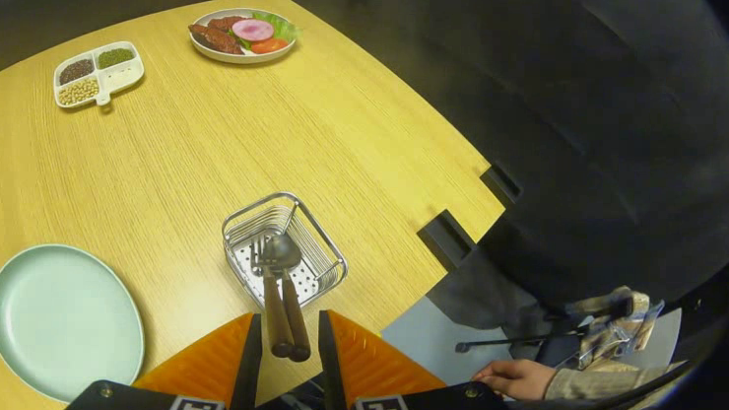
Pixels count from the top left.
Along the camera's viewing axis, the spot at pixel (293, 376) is 0.274 m out.
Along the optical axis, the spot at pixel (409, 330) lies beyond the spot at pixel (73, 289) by 0.963 m.
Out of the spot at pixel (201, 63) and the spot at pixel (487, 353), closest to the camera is the spot at pixel (201, 63).
